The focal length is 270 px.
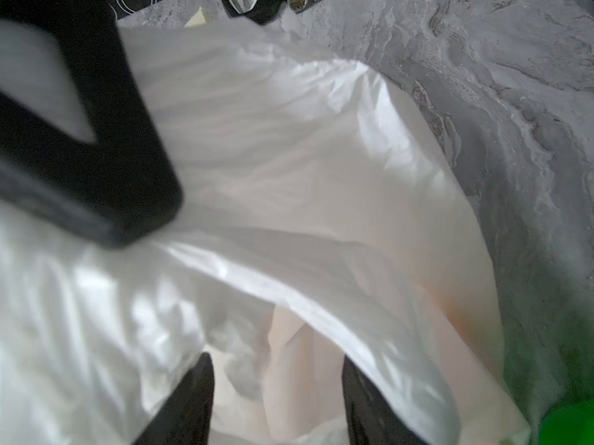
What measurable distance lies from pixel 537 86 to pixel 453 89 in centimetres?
8.3

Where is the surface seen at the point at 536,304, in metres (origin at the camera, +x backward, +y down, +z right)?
(-0.253, 0.067, 0.210)

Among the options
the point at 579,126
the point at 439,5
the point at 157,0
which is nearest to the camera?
the point at 579,126

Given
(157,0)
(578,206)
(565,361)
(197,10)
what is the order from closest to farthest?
1. (565,361)
2. (578,206)
3. (197,10)
4. (157,0)

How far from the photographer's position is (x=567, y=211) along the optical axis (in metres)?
0.271

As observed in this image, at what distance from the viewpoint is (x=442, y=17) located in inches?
13.73

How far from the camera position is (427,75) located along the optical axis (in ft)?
1.076

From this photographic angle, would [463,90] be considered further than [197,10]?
No

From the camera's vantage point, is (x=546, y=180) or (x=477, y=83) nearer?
(x=546, y=180)

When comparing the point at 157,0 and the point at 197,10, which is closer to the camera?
the point at 197,10

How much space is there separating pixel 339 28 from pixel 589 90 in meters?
0.282

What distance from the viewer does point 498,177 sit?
0.939 feet

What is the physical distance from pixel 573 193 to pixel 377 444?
1.080 feet

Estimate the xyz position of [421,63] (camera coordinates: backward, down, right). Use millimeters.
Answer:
(-334, -181, 150)

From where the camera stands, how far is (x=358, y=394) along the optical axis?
8.2 cm

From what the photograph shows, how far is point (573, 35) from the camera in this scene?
0.321 meters

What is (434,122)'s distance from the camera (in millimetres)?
310

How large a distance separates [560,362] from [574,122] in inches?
8.71

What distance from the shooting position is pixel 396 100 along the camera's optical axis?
92 millimetres

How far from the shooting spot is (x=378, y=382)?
73mm

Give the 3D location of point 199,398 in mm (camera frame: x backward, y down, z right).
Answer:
(-77, 47, -28)

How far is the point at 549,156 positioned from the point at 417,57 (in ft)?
0.566

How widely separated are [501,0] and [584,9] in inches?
3.56
